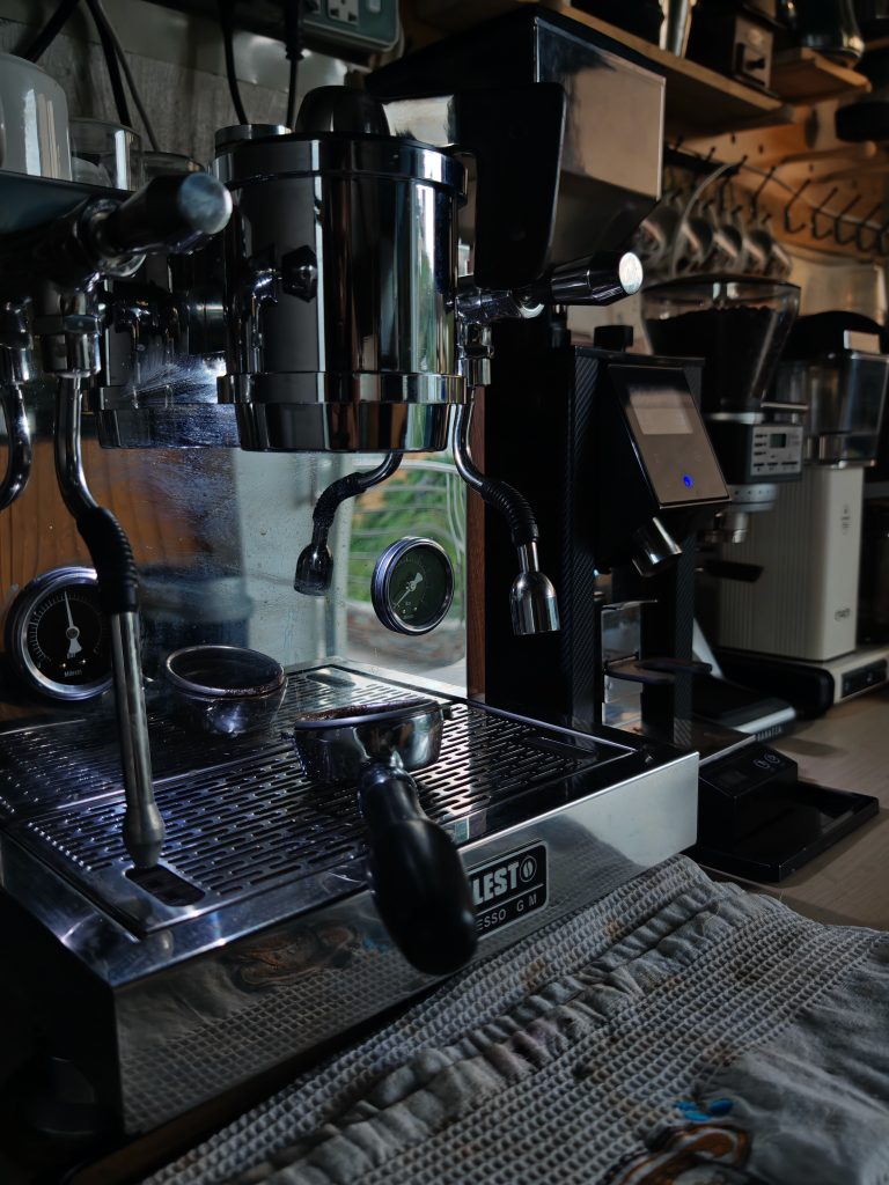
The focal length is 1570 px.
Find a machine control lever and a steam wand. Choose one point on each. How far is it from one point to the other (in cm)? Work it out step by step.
Machine control lever: at (590, 280), depth ≈ 76.2 cm
Steam wand: at (119, 627), depth ≈ 64.1 cm
Gap in the image plane ≈ 26.2 cm
Depth gap = 76.2 − 64.1 = 12.1 cm
Straight-line distance = √(gap in the image plane² + depth gap²) = √(26.2² + 12.1²) = 28.9 cm
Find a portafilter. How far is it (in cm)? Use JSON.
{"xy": [397, 823], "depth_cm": 65.1}
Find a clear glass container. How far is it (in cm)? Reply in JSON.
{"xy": [105, 154], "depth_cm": 87.8}
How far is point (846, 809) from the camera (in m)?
1.065
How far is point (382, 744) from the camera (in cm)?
78.3
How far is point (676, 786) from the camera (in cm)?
85.6
